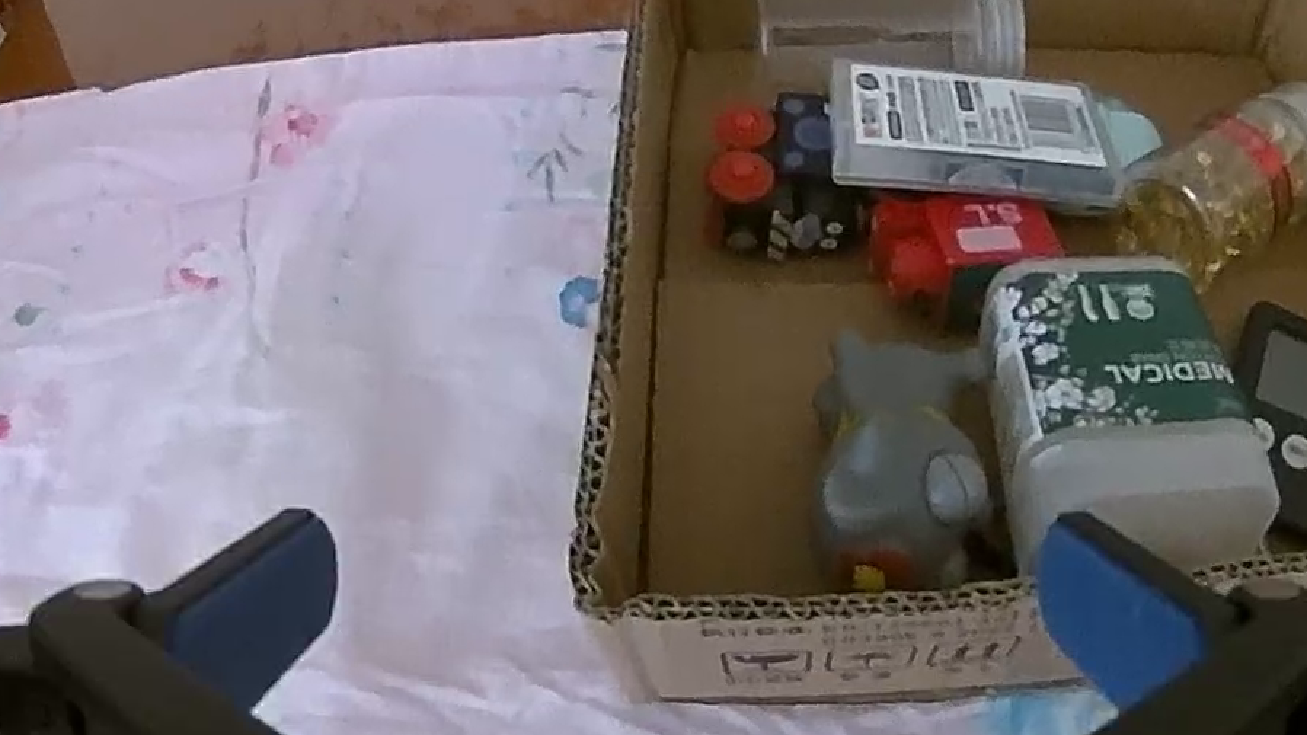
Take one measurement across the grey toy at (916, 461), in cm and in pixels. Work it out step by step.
Actual span ≈ 3.6 cm
Edge pixels: (825, 461), (980, 461)
Apparent span = 980 - 825 = 155 px
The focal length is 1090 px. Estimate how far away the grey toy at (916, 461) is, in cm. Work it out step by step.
Distance = focal length * actual span / apparent span = 1090 * 3.6 / 155 = 25.3 cm
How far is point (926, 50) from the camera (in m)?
0.355
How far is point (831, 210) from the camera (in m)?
0.326
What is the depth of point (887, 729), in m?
0.264
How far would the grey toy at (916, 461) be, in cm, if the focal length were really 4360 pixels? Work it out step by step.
Distance = focal length * actual span / apparent span = 4360 * 3.6 / 155 = 101.3 cm
